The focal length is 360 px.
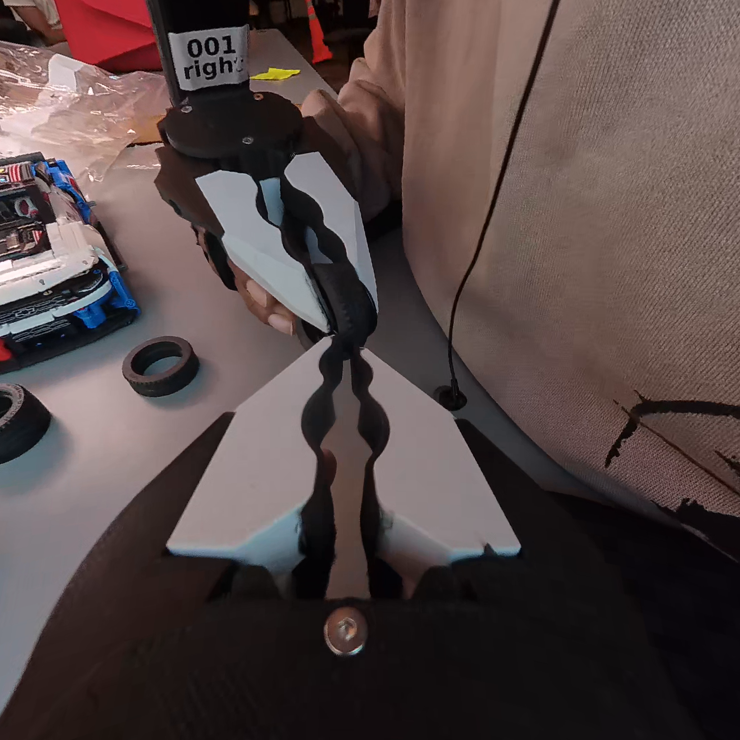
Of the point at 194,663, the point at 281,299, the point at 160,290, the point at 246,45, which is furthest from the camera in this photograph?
the point at 160,290

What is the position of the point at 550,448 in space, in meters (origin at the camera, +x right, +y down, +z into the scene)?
(0.092, 0.041, 0.191)

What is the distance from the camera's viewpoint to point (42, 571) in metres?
0.148

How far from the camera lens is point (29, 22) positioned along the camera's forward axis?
2006 millimetres

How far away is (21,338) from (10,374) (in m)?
0.027

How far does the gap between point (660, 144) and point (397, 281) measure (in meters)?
0.210

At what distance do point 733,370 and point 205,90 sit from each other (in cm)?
26.2

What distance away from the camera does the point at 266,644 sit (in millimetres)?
47

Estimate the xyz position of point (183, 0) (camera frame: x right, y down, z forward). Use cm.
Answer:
(-8.1, -15.9, 15.8)

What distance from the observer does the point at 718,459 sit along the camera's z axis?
0.122 metres

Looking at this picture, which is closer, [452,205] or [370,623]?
[370,623]

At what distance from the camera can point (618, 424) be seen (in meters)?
0.156

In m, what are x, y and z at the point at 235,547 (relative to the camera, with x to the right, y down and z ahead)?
(-0.024, 0.032, 0.062)

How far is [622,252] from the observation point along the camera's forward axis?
0.126 metres

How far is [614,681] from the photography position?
4.9 cm

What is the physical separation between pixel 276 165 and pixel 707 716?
11.01 inches

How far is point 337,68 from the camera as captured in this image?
3.997 metres

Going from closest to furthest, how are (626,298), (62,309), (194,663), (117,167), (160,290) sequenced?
1. (194,663)
2. (626,298)
3. (62,309)
4. (160,290)
5. (117,167)

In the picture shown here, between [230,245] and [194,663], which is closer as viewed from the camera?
[194,663]

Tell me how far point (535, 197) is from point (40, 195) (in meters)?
0.356

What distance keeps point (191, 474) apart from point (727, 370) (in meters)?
0.144

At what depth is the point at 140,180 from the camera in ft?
1.486

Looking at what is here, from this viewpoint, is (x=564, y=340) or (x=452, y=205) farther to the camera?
(x=452, y=205)
